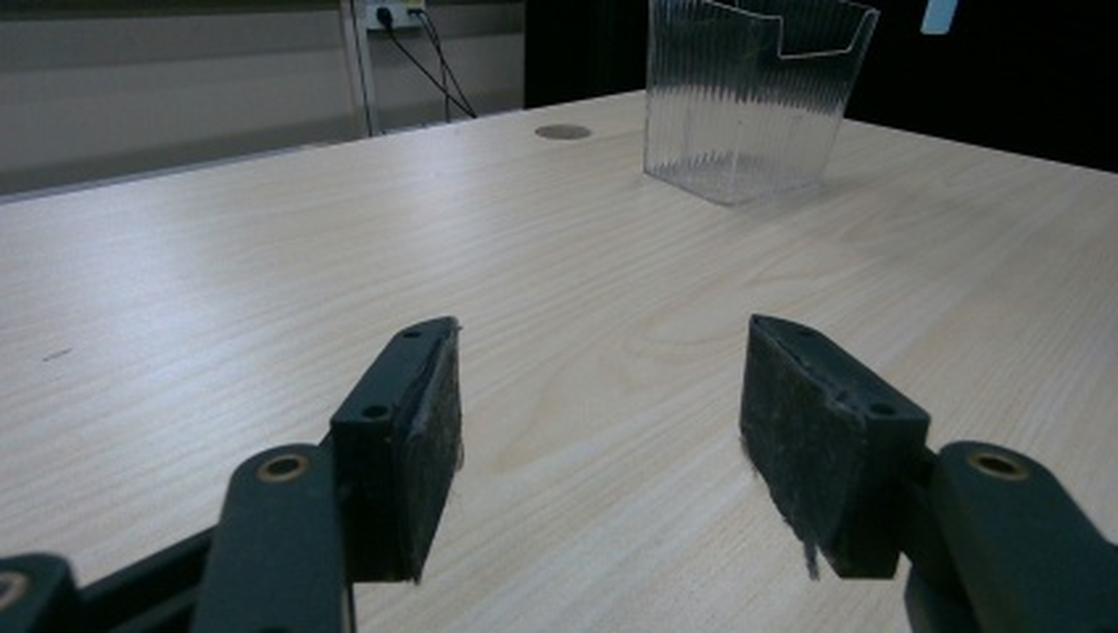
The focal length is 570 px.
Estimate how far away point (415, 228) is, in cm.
31.3
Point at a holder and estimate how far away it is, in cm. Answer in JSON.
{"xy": [752, 101], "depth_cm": 31.1}
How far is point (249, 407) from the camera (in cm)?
18.7
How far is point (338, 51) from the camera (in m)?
1.456
